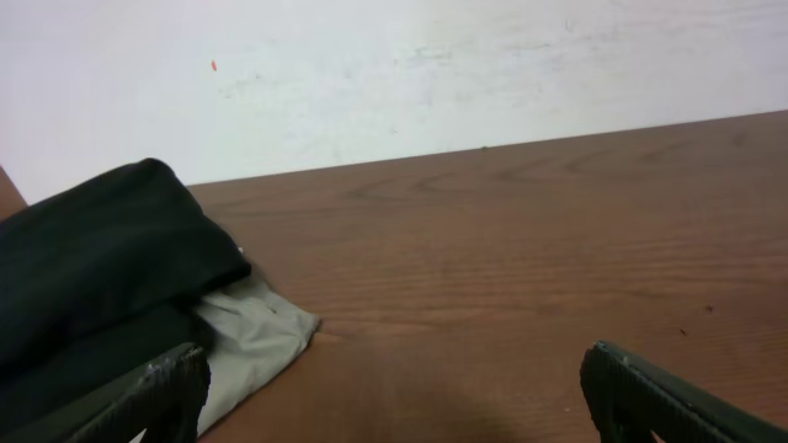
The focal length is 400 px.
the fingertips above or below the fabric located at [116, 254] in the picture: below
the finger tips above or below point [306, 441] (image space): above
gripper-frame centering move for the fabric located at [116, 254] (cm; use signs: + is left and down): 17.9, 5.7
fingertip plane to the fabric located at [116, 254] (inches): 5.8
